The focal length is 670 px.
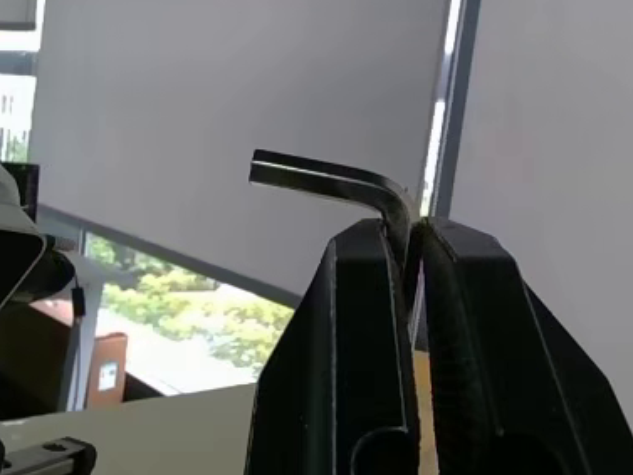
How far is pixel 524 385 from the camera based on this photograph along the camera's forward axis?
0.065m

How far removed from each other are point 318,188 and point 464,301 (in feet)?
0.135

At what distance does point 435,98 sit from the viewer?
967 millimetres

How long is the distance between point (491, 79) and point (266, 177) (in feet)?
2.777

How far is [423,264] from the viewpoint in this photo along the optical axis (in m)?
0.089

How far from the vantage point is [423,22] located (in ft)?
3.174

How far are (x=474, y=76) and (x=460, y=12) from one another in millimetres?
93

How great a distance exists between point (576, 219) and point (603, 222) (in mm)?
33

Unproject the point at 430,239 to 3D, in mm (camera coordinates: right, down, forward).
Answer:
(15, 0, 88)

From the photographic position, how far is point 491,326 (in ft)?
0.227

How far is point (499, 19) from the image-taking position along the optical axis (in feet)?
2.909

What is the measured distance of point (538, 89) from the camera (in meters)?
0.861

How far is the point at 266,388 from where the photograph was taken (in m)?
0.072

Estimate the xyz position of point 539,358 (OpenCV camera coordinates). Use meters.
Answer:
(0.022, 0.012, 0.068)

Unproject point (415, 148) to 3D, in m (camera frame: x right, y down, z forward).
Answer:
(0.149, -0.134, 0.996)

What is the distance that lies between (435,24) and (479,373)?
0.961 metres

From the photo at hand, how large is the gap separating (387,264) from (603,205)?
32.32 inches

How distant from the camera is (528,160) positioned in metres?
0.878
